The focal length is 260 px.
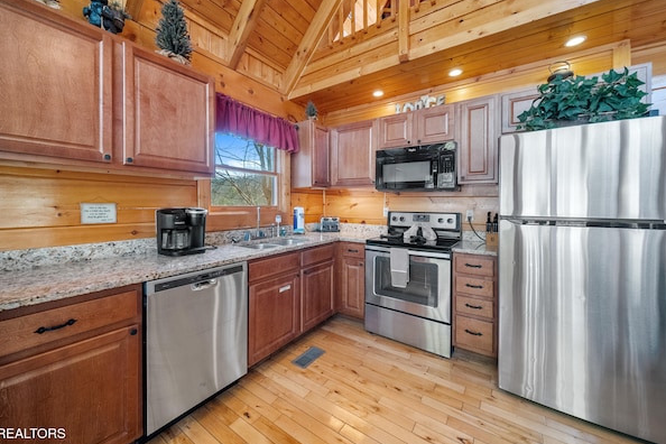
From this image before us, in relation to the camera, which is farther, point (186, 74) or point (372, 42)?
point (372, 42)

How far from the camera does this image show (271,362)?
2.19 m

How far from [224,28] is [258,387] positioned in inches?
127

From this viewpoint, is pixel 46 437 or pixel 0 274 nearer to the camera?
pixel 46 437

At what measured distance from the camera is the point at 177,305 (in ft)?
4.78

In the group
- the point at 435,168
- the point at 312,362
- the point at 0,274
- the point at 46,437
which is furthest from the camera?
the point at 435,168

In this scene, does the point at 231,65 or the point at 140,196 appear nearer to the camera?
the point at 140,196

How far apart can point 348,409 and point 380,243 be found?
4.55ft

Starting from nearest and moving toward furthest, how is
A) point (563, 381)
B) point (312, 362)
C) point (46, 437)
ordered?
point (46, 437) < point (563, 381) < point (312, 362)

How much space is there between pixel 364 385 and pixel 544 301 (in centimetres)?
134

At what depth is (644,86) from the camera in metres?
1.98

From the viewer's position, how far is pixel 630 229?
4.92 feet

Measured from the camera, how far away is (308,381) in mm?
1979

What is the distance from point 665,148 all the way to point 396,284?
1844 millimetres

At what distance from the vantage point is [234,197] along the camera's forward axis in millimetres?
2687

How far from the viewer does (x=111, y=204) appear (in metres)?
1.73

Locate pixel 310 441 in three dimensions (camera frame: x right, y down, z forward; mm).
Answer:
(-134, 1236, 1494)

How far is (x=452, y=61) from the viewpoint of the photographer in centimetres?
250

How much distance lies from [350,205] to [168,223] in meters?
2.32

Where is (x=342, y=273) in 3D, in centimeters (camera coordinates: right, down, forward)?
(10, 56, 293)

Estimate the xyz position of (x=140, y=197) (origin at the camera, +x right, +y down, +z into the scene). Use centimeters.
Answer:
(-145, -19, 189)

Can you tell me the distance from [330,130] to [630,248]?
9.28 ft

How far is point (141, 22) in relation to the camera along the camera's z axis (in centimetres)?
193
